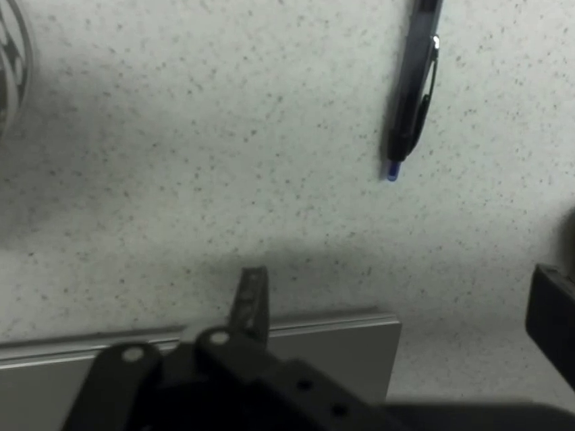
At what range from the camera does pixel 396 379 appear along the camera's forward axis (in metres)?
0.289

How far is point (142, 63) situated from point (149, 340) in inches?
4.72

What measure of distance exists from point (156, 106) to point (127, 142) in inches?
0.69

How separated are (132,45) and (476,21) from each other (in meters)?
0.132

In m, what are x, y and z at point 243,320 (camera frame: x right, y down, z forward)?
(-0.011, 0.027, 0.125)

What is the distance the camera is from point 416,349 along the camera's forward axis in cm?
28.0

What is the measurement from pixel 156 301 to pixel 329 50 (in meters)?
0.130

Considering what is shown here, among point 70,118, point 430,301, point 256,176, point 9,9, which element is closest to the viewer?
point 9,9

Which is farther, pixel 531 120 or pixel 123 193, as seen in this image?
pixel 531 120

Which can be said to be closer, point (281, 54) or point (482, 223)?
point (281, 54)

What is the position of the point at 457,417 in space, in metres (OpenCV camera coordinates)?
(0.032, 0.038, 0.090)

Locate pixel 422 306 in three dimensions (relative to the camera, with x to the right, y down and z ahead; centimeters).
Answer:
(7.3, 4.9, 26.5)

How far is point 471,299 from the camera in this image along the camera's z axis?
0.272 metres

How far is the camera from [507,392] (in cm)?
32.1

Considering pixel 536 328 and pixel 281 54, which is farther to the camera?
pixel 281 54

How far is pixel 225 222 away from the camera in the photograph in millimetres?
213

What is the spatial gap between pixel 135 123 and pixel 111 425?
0.123 m

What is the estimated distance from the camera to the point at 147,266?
0.701 ft

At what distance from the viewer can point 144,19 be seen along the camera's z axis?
170mm

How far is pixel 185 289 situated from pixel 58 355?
5.8cm

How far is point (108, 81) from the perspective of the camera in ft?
0.578

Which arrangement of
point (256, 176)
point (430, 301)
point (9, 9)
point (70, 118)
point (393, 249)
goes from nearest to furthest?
1. point (9, 9)
2. point (70, 118)
3. point (256, 176)
4. point (393, 249)
5. point (430, 301)

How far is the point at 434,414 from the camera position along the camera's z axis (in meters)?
0.092
